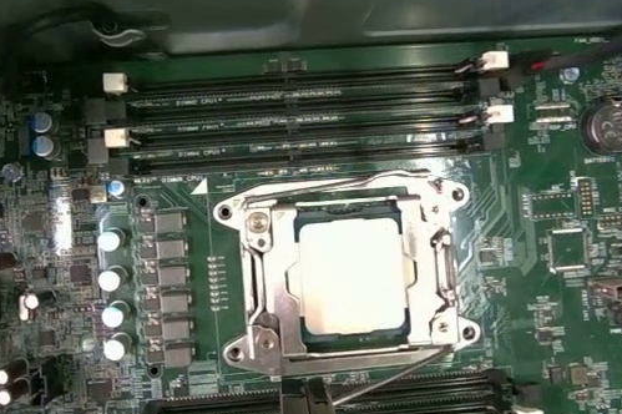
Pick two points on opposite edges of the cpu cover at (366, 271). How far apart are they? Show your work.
Physical size ≈ 8.3 cm
Edge pixels: (243, 281), (455, 264)
Apparent size = √((455 - 243)² + (281 - 264)²) = 213 px
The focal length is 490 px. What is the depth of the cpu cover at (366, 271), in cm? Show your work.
Depth = focal length · physical size / apparent size = 490 · 8.3 / 213 = 19.1 cm
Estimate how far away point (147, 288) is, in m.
0.192
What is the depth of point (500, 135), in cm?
18.1
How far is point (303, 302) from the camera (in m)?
0.188
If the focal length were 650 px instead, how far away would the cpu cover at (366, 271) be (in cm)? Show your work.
Depth = focal length · physical size / apparent size = 650 · 8.3 / 213 = 25.3 cm
